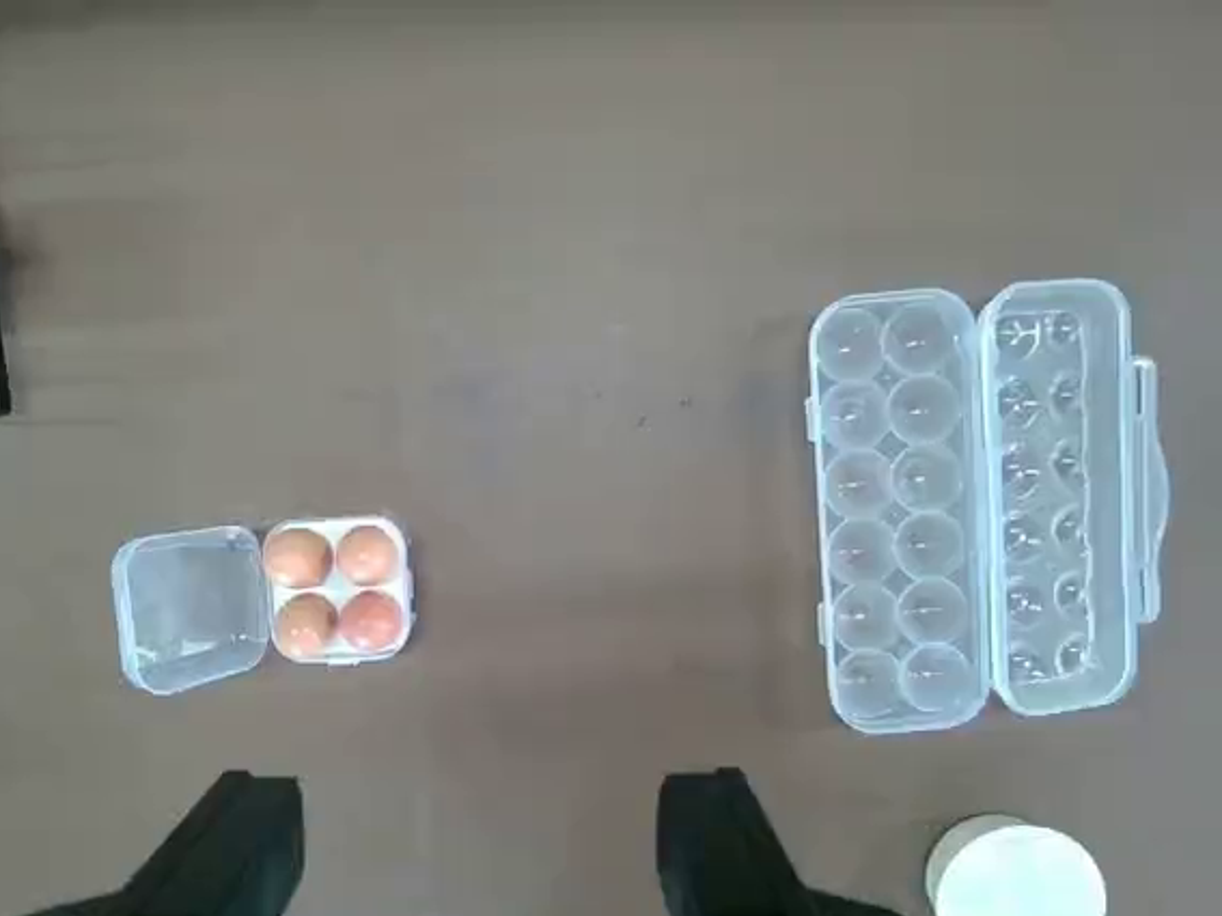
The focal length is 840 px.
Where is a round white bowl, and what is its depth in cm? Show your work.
Position in the image: (1011, 889)
Endpoints: (930, 902), (1103, 874)
Size in the image = sqrt((1103 - 930)**2 + (902 - 874)**2) = 175 px
Actual size ~ 12.3 cm
Depth = focal length * actual size / size in the image = 840 * 12.3 / 175 = 59.0 cm
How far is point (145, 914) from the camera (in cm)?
9.4
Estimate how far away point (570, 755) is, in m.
0.632
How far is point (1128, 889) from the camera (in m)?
0.626
